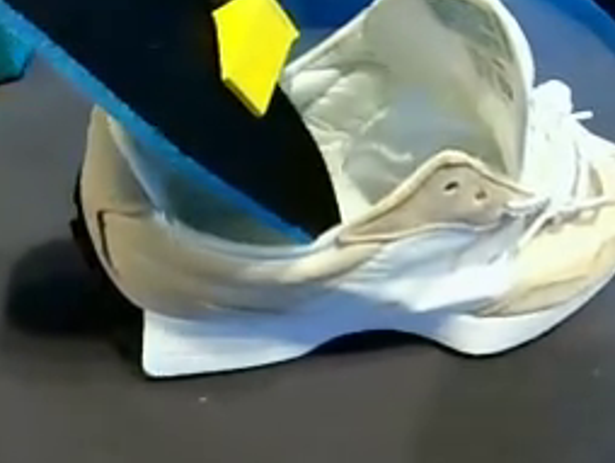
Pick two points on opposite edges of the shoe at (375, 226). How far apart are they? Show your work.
Actual size ≈ 13.2 cm
Edge pixels: (303, 55), (422, 334)
Size in pixels = sqrt((422 - 303)^2 + (334 - 55)^2) = 303 px
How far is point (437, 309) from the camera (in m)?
0.212
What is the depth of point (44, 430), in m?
0.205
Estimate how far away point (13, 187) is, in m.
0.281
